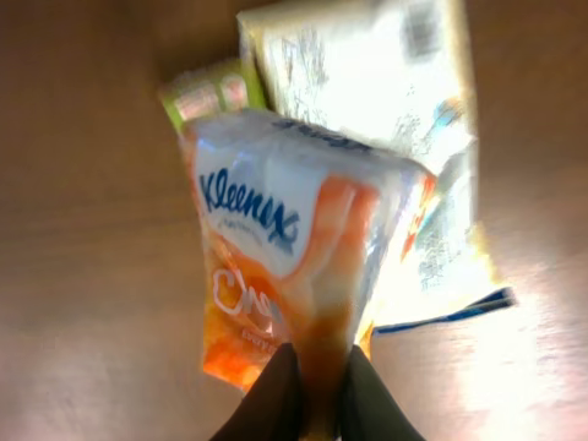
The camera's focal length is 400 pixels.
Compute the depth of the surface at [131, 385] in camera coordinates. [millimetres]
The depth is 363 millimetres.
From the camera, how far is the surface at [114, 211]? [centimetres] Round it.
About 33 centimetres.
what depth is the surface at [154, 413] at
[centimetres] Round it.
It's about 37 centimetres away.
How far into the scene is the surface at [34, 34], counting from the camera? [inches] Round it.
The surface at [34, 34] sits about 12 inches away.
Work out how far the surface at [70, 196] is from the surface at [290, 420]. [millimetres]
It's about 315 millimetres.
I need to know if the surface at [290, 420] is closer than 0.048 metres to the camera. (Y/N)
N
